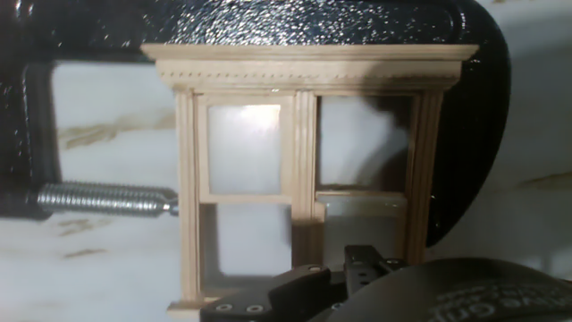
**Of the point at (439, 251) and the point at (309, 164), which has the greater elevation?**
point at (309, 164)

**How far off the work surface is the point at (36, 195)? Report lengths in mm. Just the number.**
19

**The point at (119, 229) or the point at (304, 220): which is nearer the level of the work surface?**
point at (119, 229)

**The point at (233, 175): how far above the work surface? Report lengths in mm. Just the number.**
19

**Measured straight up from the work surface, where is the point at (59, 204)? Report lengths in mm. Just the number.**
18

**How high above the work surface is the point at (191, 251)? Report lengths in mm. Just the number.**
28

